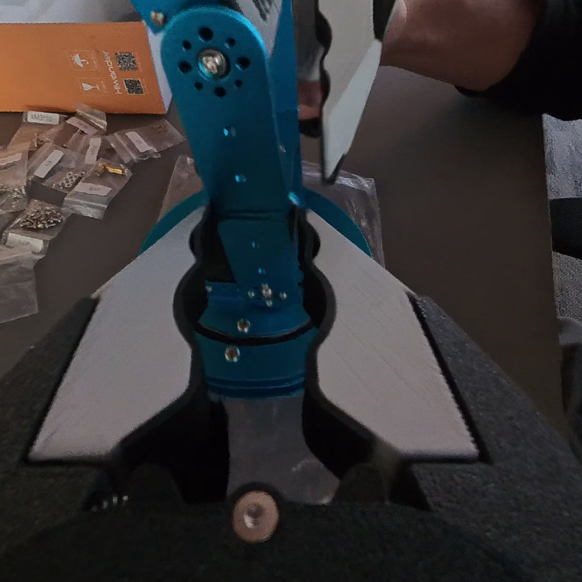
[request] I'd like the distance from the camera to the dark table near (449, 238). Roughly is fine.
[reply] 32 cm
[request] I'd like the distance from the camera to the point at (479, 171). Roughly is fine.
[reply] 36 cm
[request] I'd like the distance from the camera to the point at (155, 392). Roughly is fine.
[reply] 7 cm
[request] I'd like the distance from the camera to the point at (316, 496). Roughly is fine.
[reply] 22 cm
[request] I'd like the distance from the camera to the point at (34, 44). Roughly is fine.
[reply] 31 cm
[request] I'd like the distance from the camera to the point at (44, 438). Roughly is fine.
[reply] 6 cm
